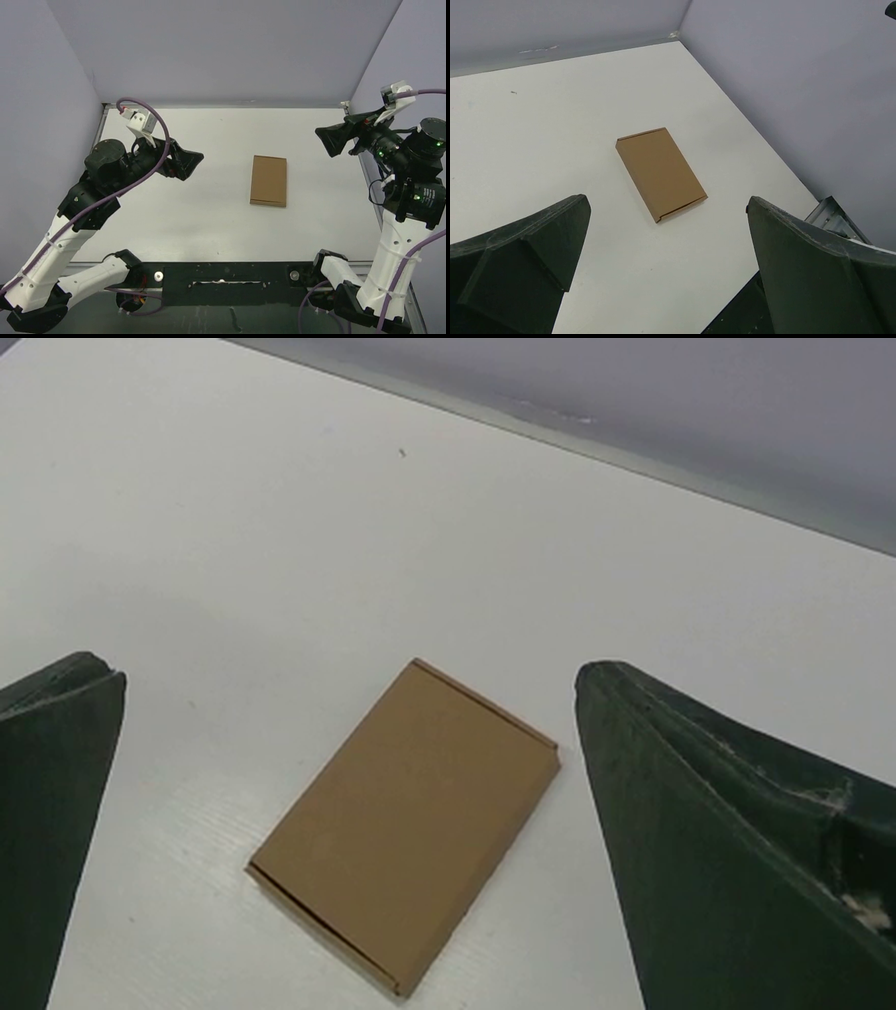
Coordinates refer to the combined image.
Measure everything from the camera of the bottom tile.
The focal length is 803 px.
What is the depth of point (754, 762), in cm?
8.8
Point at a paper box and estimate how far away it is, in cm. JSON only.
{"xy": [409, 820], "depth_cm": 56.4}
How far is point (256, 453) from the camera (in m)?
0.829
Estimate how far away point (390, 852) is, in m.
0.552
